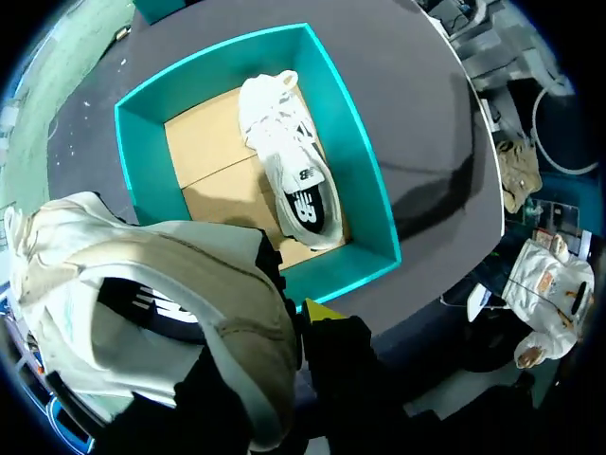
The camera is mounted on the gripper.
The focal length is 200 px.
sensor-to-surface at column 332, row 172 distance: 33.7 centimeters
the surface at column 199, row 81–the surface at column 417, row 253 distance: 55.3 centimeters
measured depth of the surface at column 159, row 135: 27.3 centimeters
depth of the surface at column 427, row 272: 42.1 centimeters
